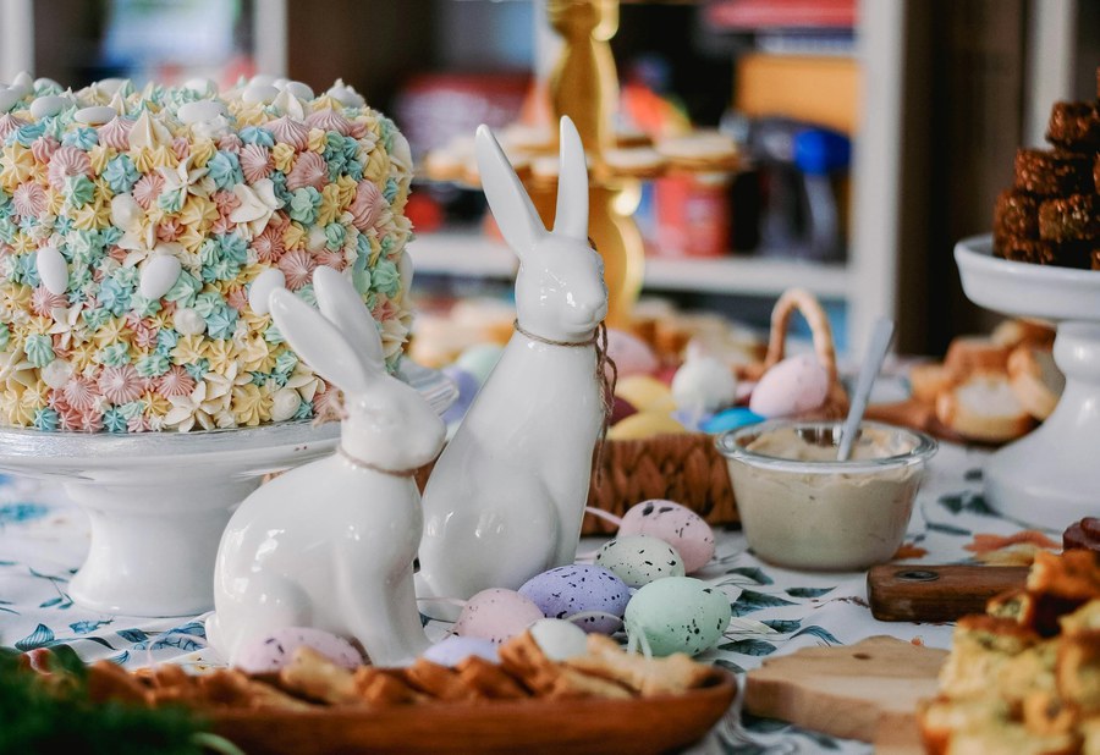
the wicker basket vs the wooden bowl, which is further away The wicker basket.
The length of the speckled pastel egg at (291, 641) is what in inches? About 2.1 inches.
